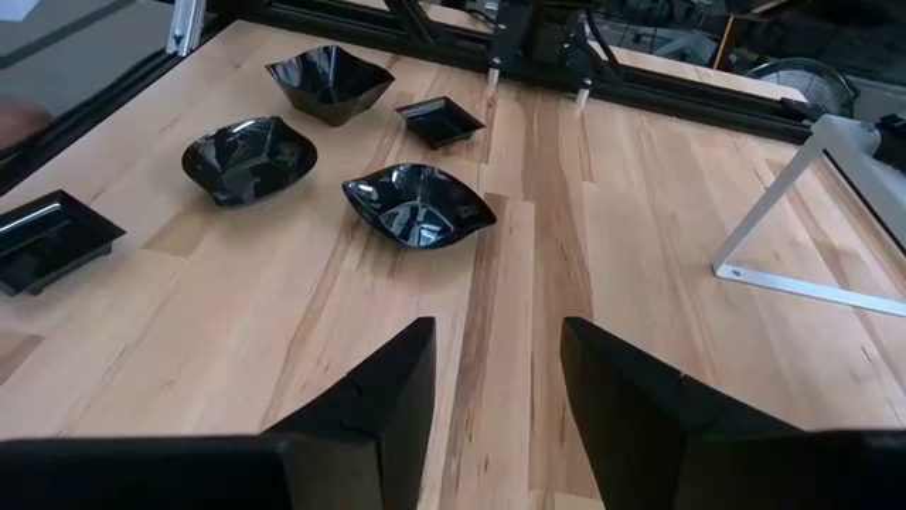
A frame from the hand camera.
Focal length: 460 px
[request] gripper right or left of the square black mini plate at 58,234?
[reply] right
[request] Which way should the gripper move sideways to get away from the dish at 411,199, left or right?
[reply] right
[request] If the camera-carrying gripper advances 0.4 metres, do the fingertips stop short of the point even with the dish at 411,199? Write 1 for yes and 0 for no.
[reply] 0
